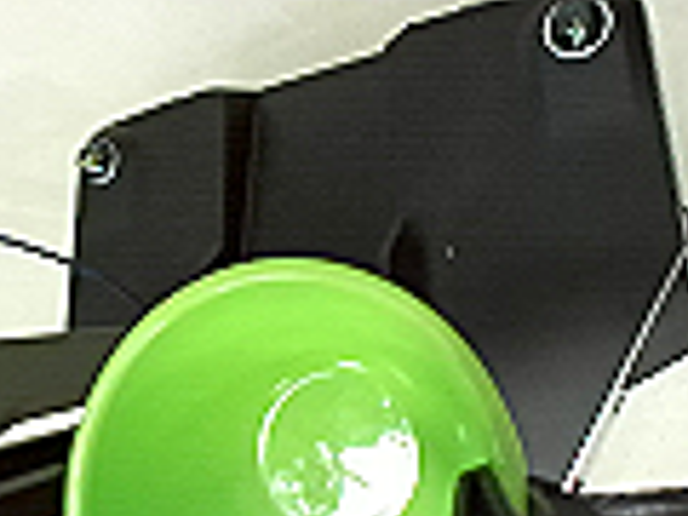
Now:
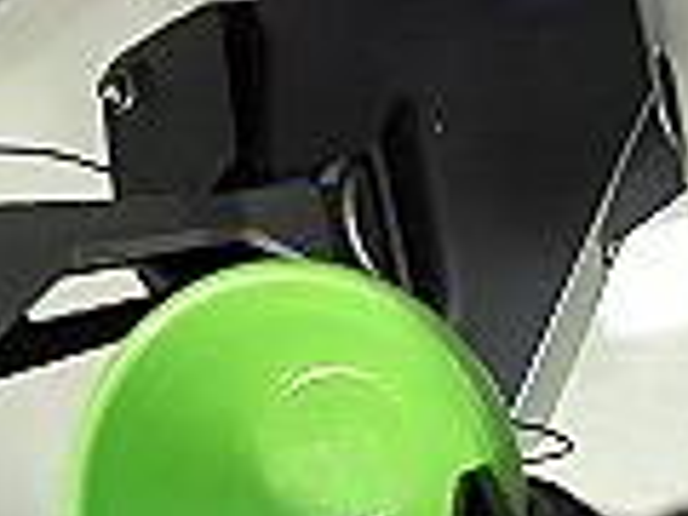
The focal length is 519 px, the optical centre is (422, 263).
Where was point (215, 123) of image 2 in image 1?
[201, 213]
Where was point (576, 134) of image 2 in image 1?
[600, 280]
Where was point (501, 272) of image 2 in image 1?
hidden
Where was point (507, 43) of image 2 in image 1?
[531, 176]
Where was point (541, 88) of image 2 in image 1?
[565, 227]
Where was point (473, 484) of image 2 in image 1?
on the gripper
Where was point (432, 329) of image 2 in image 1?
moved
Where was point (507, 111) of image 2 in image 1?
[527, 246]
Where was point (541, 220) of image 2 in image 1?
[559, 369]
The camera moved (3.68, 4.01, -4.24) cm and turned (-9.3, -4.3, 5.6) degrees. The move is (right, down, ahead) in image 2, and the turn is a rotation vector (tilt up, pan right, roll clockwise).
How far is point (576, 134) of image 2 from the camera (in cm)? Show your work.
Match in image 1: (600, 280)
Lens distortion: small
With the camera's turn undone = (600, 280) rotated by (9.3, 4.3, -5.6) degrees = (644, 174)
Disparity in x = 644 − 576 = 68 px
Pixels from centre = 644 − 422 = 222 px
Depth = (focal length × move right − pixels from centre × move ahead) ÷ disparity = (519 × 3.68 − 222 × (-4.24)) ÷ 68 = (1909.92 − (-941.28)) ÷ 68 = 2851.2 ÷ 68 = 41.9 cm
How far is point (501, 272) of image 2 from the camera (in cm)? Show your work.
Match in image 1: hidden, so can't triangulate
Estimated depth ≈ 44.1 cm
